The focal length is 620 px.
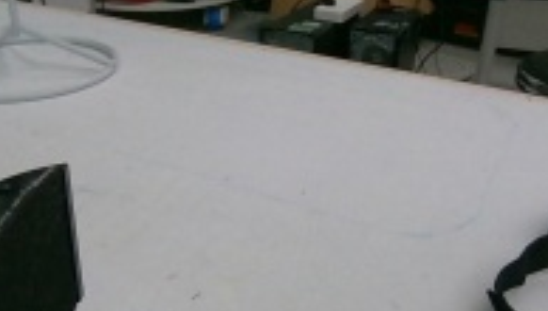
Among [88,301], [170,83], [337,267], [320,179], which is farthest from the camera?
[170,83]

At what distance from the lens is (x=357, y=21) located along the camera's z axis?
1863 mm

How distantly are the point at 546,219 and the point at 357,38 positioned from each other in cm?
160.1

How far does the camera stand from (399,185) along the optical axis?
296 millimetres

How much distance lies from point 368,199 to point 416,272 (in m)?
0.057

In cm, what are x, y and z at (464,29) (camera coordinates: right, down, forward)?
(87.9, -57.9, 286.8)

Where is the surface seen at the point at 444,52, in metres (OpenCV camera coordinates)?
(0.771, -0.464, 2.803)

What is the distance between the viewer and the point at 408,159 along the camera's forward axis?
32.2cm

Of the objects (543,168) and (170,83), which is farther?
(170,83)

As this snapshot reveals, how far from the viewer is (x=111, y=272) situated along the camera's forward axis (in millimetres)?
227

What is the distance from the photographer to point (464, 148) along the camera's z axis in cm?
33.6

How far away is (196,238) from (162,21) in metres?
2.967

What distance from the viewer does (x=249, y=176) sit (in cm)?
29.9

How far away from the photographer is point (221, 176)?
29.8 cm

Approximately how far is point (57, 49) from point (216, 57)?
12.6 centimetres

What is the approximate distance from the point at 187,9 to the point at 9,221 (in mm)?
3025

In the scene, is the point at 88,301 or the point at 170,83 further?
the point at 170,83

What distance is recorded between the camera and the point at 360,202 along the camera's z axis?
0.280m

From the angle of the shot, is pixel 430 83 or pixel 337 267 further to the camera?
pixel 430 83

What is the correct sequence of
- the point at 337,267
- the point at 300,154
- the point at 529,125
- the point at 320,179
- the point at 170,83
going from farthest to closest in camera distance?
1. the point at 170,83
2. the point at 529,125
3. the point at 300,154
4. the point at 320,179
5. the point at 337,267

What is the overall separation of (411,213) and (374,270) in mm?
48

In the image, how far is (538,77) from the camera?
1.187 meters

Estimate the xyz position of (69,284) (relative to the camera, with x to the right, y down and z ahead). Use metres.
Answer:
(-0.032, 0.020, 0.093)
